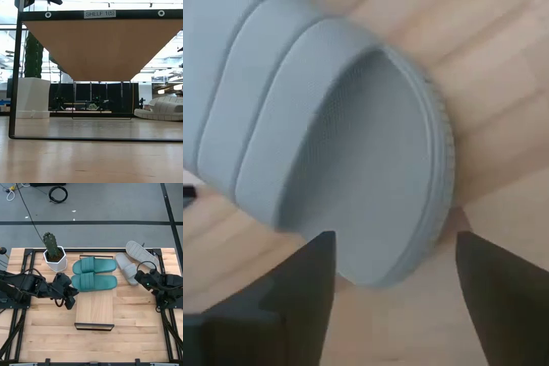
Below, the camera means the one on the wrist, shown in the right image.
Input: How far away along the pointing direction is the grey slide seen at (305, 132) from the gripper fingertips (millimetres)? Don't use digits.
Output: thirty millimetres
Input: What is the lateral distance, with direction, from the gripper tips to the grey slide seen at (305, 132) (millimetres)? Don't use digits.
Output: left thirty-six millimetres
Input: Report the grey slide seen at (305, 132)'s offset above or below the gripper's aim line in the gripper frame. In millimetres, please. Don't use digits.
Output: up thirty millimetres
